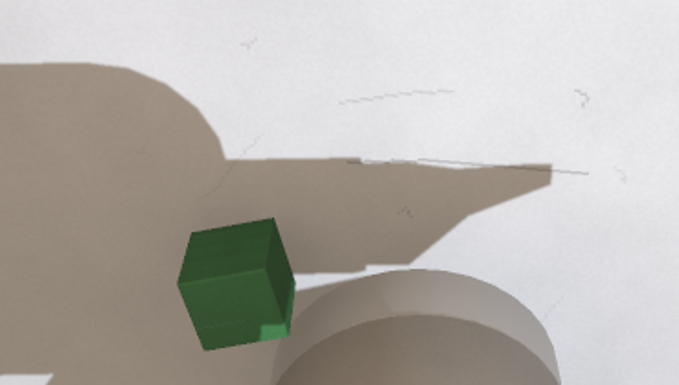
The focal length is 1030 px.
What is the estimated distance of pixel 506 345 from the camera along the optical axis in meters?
0.210

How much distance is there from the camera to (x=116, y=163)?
0.211 m

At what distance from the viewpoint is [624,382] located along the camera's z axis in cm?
23.9

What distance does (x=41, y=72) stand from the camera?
0.201 meters

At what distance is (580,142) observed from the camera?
20.4 cm
